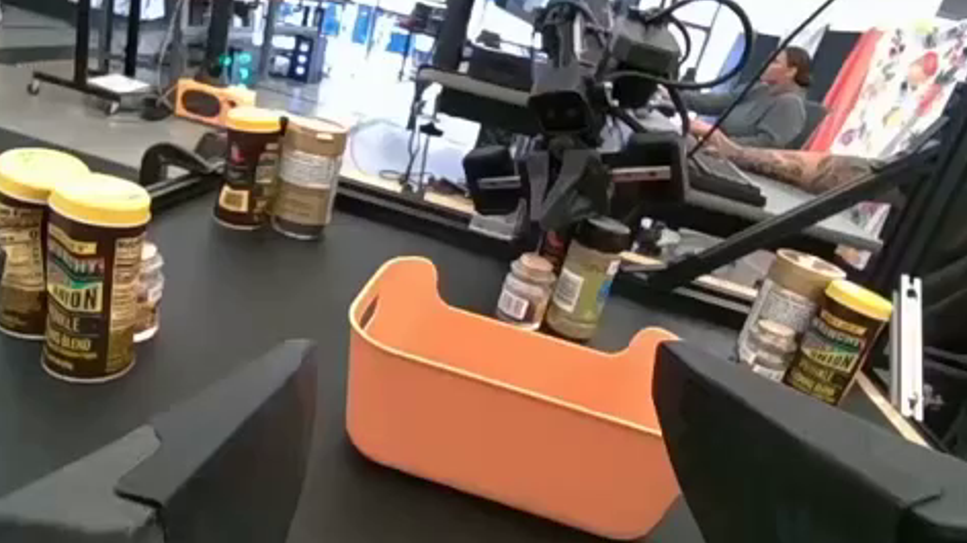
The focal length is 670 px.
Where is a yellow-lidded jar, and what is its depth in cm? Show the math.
Pixel: (99, 203)
Opposite edges: (81, 382), (103, 174)
Size in pixels = sqrt((103 - 81)^2 + (382 - 174)^2) = 209 px
Actual size ≈ 11.7 cm
Distance from the camera = focal length * actual size / size in pixels = 670 * 11.7 / 209 = 37.5 cm
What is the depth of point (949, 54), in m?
3.548
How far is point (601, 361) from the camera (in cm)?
45.2
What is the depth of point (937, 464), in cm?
6.4
